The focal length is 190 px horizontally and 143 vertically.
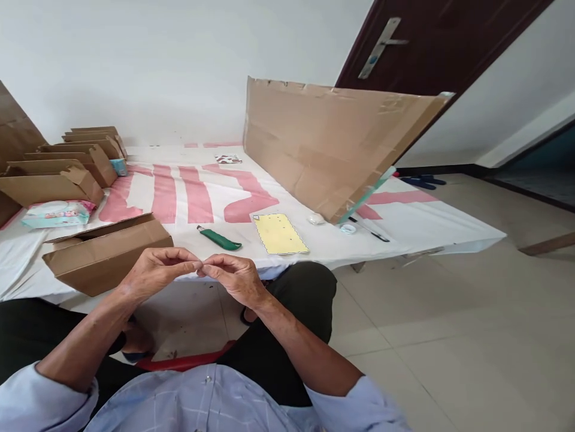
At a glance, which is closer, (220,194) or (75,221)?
(75,221)

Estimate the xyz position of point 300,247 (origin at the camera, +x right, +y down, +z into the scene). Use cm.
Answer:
(3.3, 11.6, 57.7)

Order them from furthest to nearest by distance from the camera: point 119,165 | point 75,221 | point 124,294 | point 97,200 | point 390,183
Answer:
point 390,183
point 119,165
point 97,200
point 75,221
point 124,294

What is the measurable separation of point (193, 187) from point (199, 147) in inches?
23.53

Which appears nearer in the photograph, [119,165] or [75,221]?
[75,221]

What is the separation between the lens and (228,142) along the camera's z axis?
1148 mm

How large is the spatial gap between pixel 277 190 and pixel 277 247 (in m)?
0.35

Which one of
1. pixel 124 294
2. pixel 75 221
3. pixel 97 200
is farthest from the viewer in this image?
pixel 97 200

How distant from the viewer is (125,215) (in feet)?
1.61

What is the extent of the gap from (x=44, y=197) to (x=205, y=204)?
513 mm

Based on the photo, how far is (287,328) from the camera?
0.984 ft

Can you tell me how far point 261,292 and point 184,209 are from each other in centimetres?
46.3

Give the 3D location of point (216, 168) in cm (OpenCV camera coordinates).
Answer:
(-32.7, -30.3, 85.5)

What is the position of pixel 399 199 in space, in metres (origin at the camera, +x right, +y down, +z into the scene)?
(0.395, -0.086, 0.923)

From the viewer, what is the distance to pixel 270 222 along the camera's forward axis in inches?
25.26

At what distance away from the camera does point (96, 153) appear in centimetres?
48.9

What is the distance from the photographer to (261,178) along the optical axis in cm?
86.3

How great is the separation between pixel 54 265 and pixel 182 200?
1.529ft

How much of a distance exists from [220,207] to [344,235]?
15.89 inches

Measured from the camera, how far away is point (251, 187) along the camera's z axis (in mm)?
785

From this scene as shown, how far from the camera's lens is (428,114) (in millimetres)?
432

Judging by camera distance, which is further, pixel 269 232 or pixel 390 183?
pixel 390 183

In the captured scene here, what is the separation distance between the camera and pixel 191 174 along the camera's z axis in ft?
2.53
